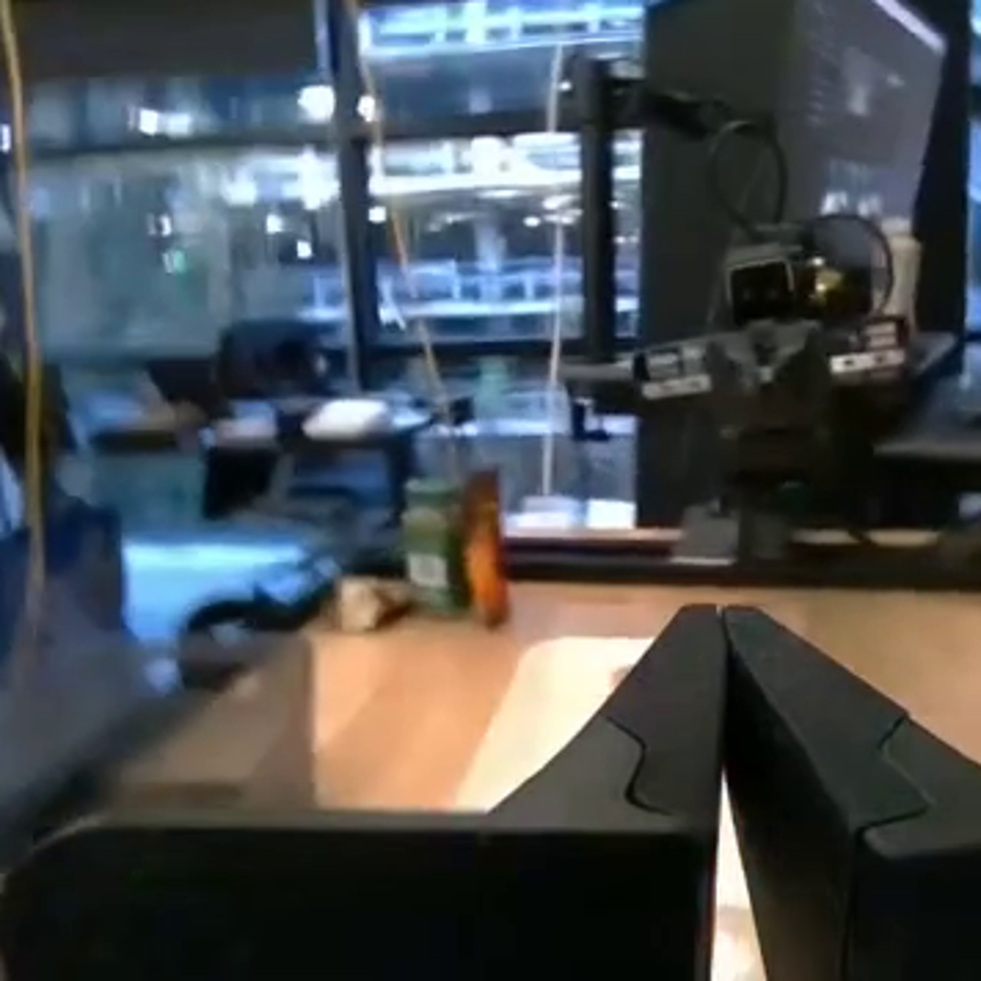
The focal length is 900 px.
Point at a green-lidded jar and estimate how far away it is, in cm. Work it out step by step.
Position in the image: (431, 516)
Endpoints: (430, 479), (437, 609)
Apparent size = √((437 − 430)² + (609 − 479)²) = 130 px
Actual size ≈ 10.3 cm
Distance from the camera = focal length × actual size / apparent size = 900 × 10.3 / 130 = 71.3 cm
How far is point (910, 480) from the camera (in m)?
1.023
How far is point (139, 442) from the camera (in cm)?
230.1
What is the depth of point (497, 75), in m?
3.239
